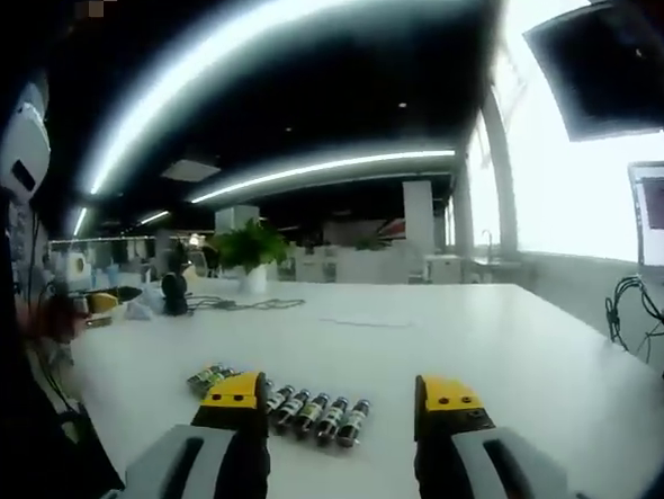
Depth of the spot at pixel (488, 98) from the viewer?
About 190.6 centimeters
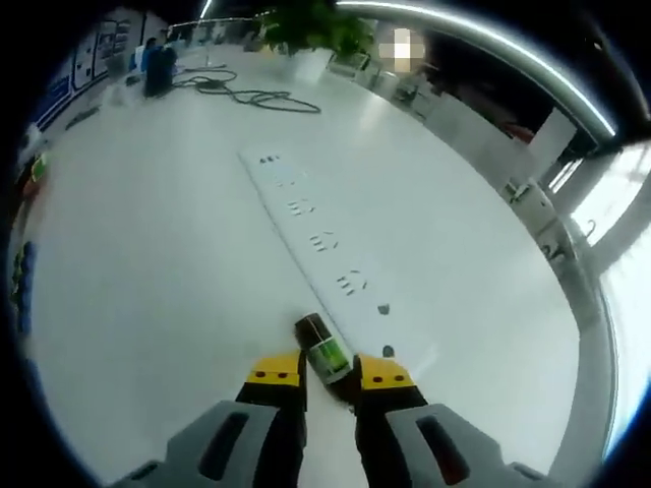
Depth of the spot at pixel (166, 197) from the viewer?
About 15.7 centimeters
